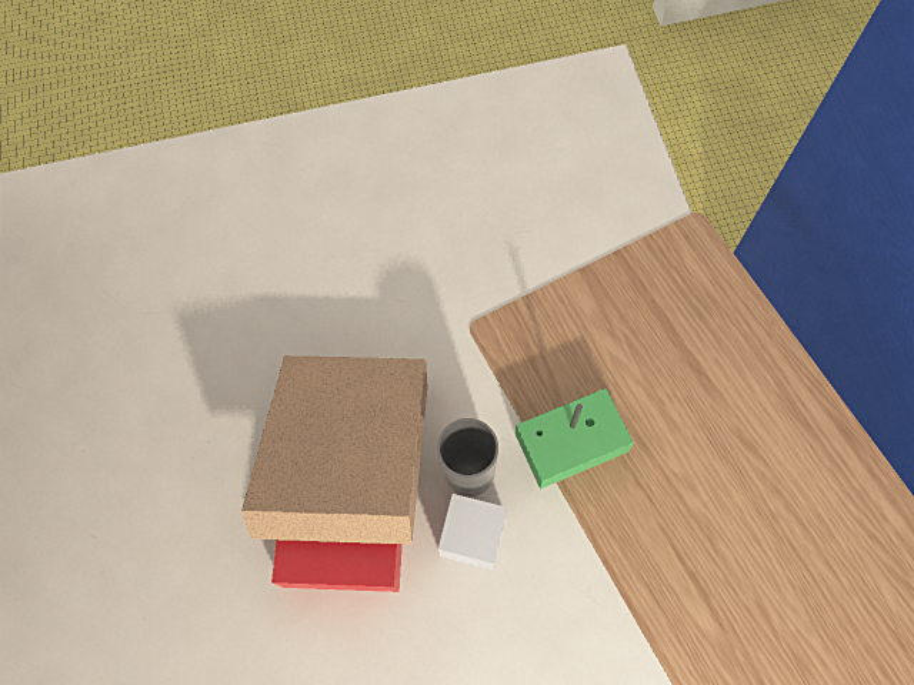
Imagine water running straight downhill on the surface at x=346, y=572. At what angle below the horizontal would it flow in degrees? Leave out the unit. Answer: 0
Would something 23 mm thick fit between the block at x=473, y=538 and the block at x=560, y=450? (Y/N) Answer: Y
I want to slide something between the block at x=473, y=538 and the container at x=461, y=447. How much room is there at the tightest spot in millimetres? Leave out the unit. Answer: 8
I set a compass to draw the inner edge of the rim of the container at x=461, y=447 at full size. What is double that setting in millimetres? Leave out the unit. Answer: 46
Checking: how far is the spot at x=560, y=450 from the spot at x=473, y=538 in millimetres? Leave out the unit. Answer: 110
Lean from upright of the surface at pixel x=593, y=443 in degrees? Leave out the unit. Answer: 90
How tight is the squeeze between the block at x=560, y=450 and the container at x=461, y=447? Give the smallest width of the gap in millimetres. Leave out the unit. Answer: 28
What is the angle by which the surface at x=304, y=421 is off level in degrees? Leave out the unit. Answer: 23
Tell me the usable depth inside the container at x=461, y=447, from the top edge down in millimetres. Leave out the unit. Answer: 83
